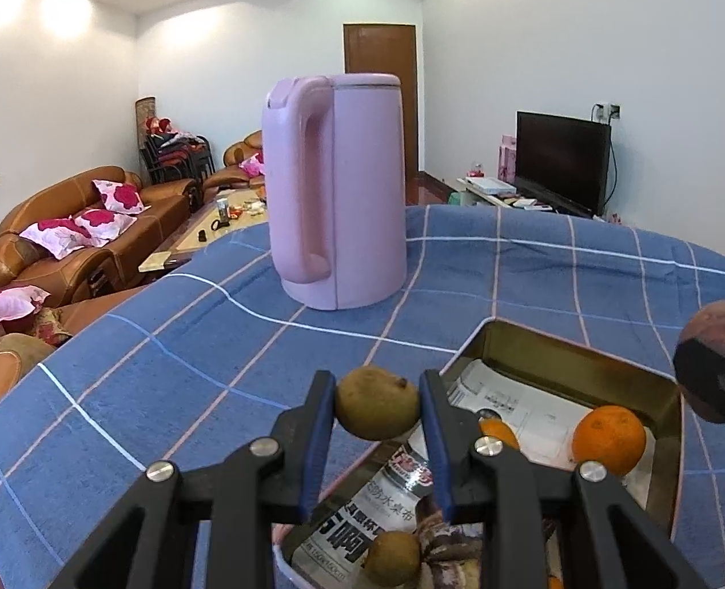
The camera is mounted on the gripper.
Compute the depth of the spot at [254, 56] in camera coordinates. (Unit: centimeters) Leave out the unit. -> 320.9
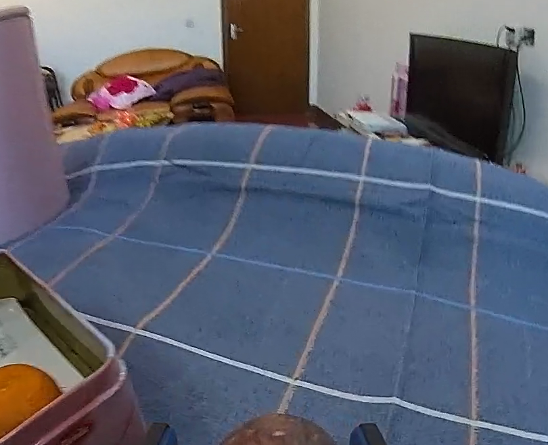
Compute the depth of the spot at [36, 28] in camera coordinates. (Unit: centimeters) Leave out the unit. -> 339.0
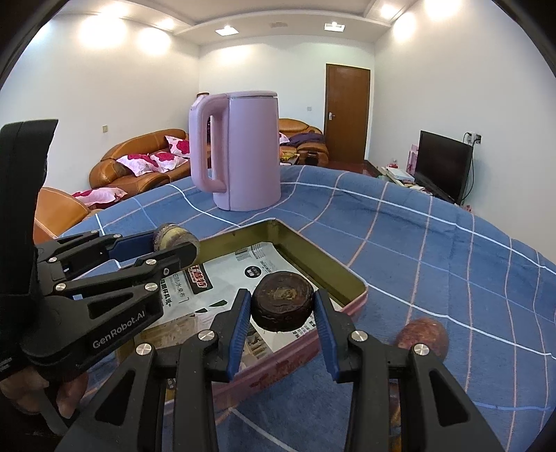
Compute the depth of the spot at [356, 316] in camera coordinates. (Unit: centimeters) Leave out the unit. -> 16.1
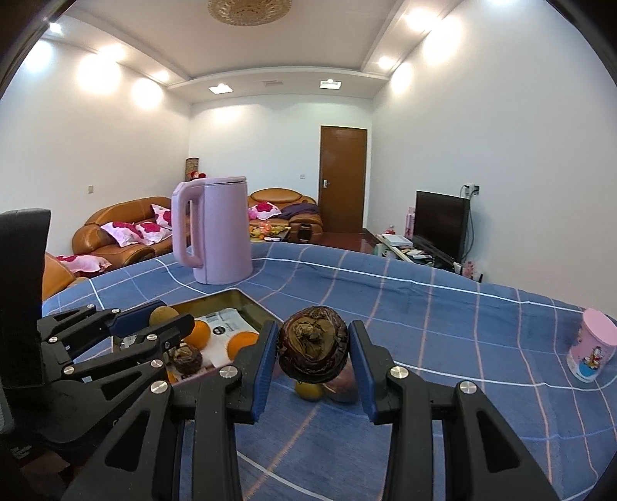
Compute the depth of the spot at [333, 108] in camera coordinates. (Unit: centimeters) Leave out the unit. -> 370.6
